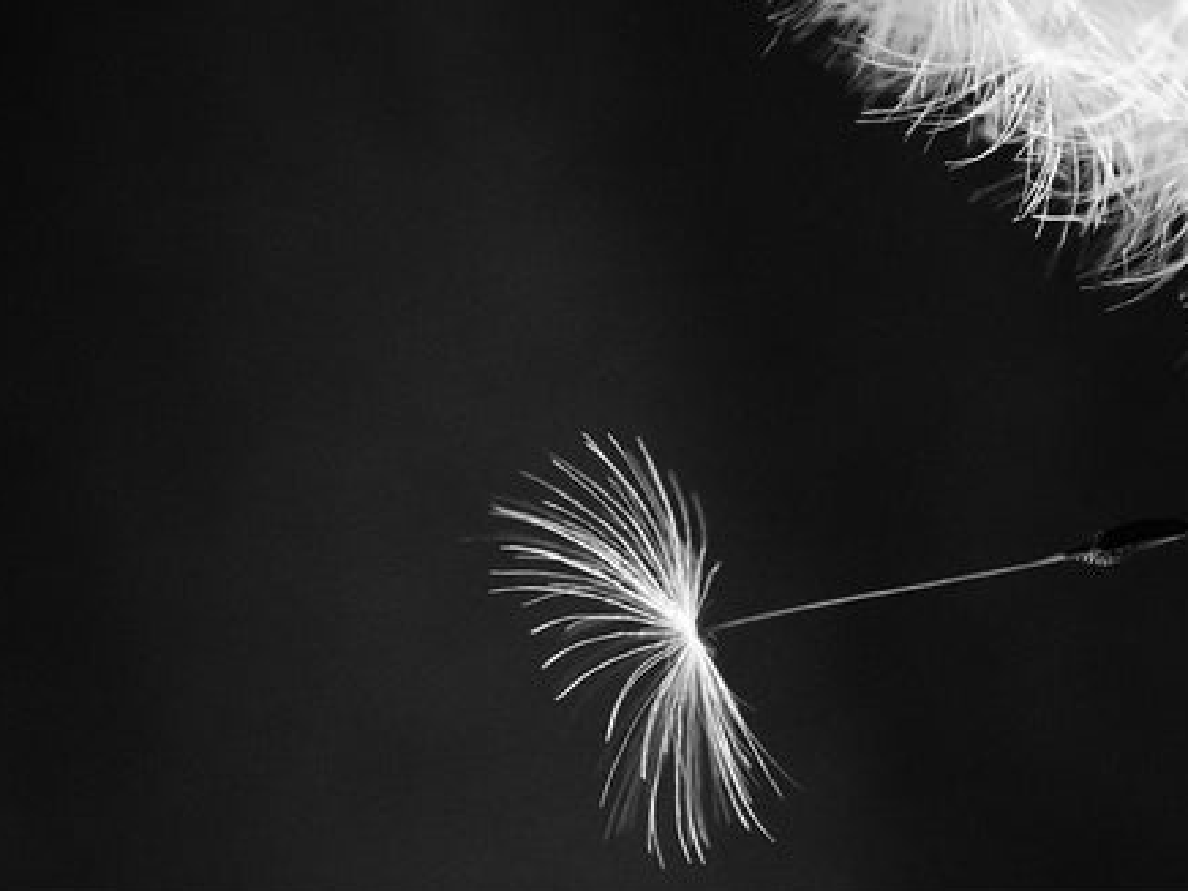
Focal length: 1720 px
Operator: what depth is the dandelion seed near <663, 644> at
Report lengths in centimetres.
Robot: ~4.6 centimetres
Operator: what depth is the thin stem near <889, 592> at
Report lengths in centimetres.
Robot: ~4.6 centimetres
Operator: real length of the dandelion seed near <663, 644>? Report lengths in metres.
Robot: ~0.018 metres
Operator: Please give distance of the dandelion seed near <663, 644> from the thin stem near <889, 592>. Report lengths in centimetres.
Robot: ~0.6 centimetres
